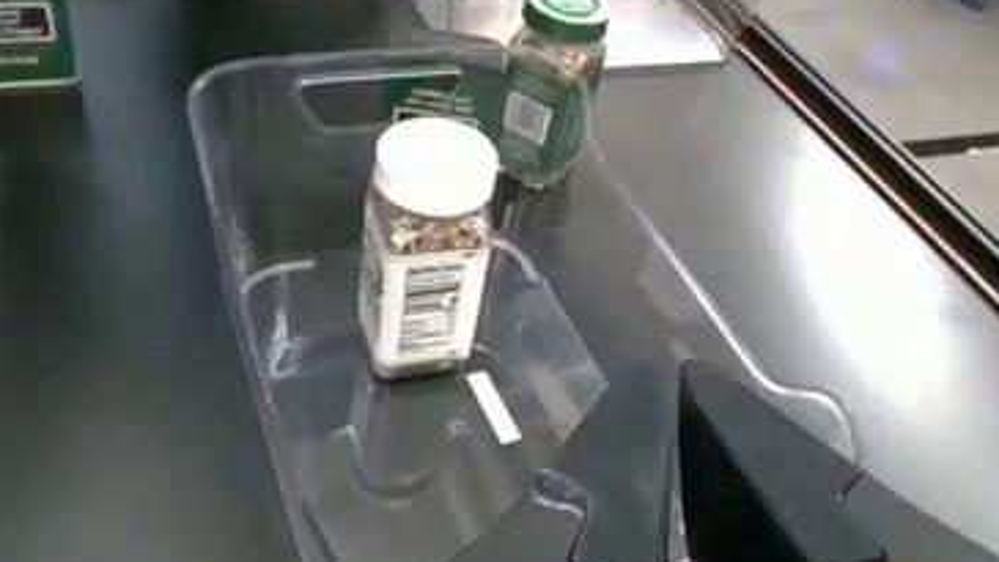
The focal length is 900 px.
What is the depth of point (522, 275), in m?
0.456
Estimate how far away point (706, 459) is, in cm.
8.7
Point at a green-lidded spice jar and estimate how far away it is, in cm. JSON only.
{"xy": [558, 45], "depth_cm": 46.0}
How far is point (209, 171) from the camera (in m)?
0.339
